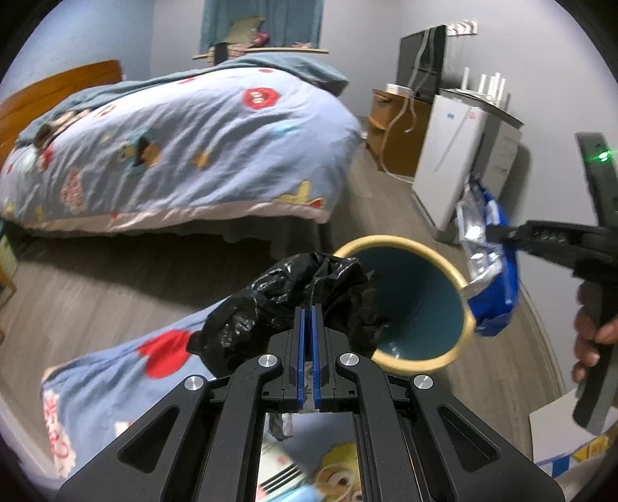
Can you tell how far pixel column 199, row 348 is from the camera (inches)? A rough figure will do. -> It's roughly 5 in from the lens.
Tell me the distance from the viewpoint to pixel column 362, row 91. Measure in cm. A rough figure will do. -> Depth: 228 cm.
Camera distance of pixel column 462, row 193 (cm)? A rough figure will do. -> About 73 cm.
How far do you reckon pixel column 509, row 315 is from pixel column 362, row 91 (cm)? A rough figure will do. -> Around 296 cm, point to point.
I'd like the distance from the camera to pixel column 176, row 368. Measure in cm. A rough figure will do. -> 25 cm from the camera.
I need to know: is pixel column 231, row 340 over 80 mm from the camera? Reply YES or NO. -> YES
